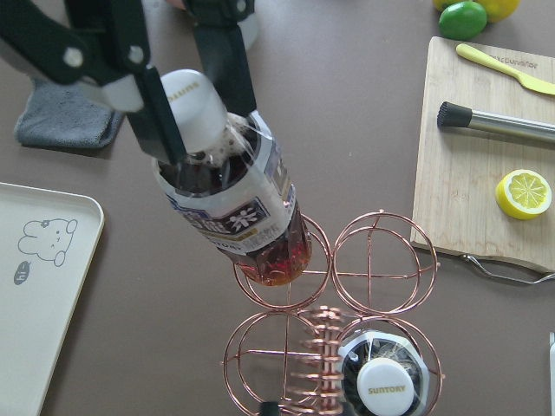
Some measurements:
- Let me know the depth of point (479, 379).
- 43.7 centimetres
- Work out how far point (215, 90) is from point (29, 215).
- 41.5 centimetres
- distance from point (552, 375) to point (479, 379)?
- 8.1 centimetres
- Point (441, 260) to point (179, 179), how far?
- 37.5 centimetres
